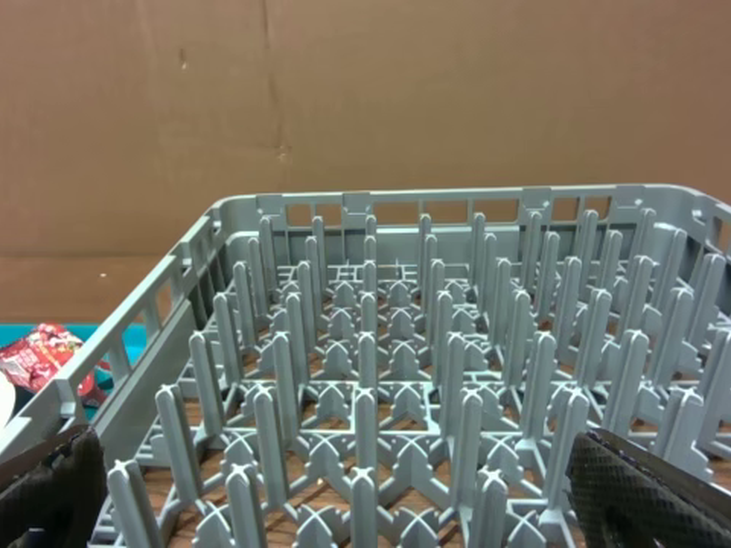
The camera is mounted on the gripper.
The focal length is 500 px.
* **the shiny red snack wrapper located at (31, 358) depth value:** 409 millimeters
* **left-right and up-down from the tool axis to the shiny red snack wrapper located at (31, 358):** left: 256 millimeters, down: 164 millimeters
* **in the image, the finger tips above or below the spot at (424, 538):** above
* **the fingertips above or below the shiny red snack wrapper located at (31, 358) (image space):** below
